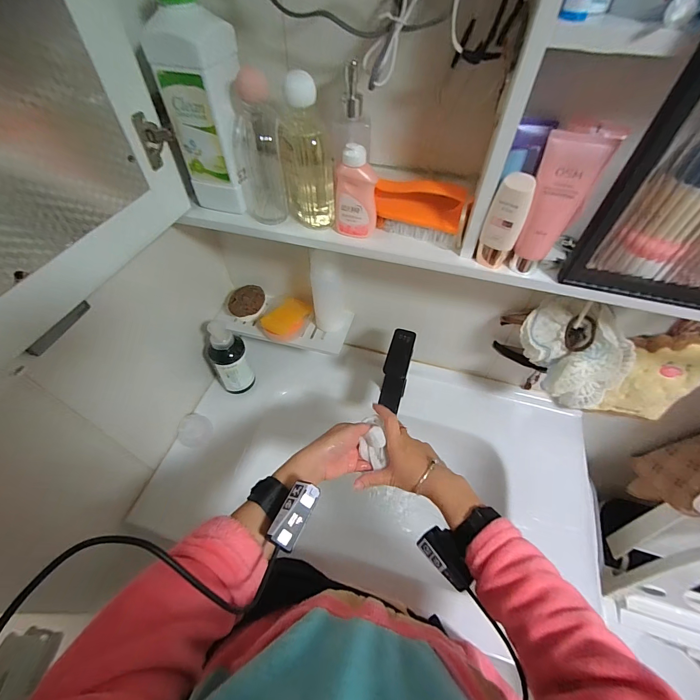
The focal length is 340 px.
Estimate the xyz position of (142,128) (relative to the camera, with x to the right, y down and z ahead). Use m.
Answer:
(-0.247, -0.264, 0.410)

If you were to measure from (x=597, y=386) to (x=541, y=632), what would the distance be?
375mm

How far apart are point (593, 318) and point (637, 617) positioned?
852mm

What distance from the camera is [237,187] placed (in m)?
0.478

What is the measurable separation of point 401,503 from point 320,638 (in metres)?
0.473

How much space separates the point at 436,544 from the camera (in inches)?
16.29

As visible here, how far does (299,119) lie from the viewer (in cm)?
40.7

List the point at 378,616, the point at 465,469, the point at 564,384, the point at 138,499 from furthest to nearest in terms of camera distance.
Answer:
the point at 465,469
the point at 138,499
the point at 564,384
the point at 378,616

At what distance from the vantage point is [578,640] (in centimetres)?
30.0

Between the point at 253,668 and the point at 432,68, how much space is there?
1.935 ft

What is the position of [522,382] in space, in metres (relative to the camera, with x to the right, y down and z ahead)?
(0.373, 0.070, 0.747)

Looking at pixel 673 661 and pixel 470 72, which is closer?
pixel 470 72

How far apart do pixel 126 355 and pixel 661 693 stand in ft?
2.244

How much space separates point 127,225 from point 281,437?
48.1cm

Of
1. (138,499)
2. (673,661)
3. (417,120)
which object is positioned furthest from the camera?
(673,661)

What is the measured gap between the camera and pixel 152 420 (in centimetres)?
62.4

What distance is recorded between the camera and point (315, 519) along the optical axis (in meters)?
0.685

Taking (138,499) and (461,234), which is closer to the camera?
(461,234)

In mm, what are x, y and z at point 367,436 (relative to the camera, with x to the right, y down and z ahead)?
(26, 127, 509)

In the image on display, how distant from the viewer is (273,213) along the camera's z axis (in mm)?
505

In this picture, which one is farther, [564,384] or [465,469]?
[465,469]

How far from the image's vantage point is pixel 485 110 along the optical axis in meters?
0.380

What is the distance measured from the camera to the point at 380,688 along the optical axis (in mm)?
260
